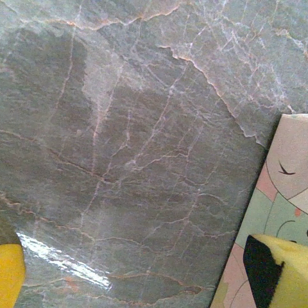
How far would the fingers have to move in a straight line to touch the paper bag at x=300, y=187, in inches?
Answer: 2.7in
